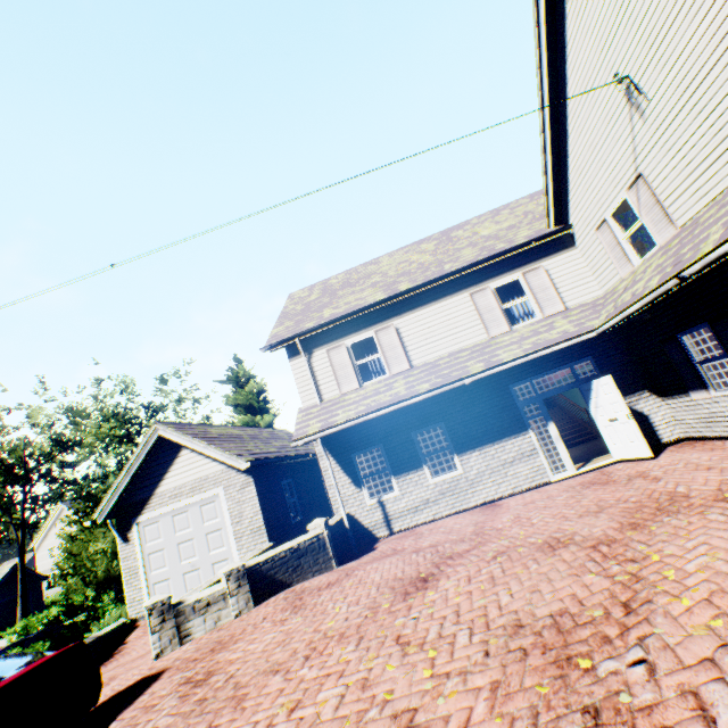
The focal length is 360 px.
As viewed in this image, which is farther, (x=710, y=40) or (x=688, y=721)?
(x=710, y=40)

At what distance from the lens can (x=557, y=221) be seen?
1170cm

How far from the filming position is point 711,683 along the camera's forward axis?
89.3 inches

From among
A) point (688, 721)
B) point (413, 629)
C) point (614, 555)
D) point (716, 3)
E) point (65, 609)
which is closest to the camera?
point (688, 721)

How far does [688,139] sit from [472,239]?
7.81 m

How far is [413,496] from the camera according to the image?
10.9m

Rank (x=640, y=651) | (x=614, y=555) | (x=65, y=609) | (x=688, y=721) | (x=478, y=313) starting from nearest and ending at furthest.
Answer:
(x=688, y=721), (x=640, y=651), (x=614, y=555), (x=478, y=313), (x=65, y=609)

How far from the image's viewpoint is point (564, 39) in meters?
8.73

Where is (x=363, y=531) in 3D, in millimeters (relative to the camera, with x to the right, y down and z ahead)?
(-17, 5070, 11000)

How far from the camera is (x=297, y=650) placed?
4762 mm

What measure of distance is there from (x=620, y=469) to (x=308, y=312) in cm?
1106

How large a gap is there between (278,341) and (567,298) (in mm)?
9319

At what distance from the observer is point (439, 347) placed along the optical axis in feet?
38.3

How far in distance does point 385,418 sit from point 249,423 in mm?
18358

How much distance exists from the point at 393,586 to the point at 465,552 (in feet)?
5.12

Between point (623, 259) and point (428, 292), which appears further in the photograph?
point (428, 292)

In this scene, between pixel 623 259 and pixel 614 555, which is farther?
pixel 623 259

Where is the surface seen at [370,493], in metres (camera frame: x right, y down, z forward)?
(0.20, 4.11, 11.60)

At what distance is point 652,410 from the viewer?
1023 cm

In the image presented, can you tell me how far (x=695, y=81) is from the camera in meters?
6.23

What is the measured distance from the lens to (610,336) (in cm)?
1082

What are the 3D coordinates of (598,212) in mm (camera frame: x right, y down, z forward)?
(6357, -4110, 9852)

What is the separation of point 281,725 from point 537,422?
16598 millimetres
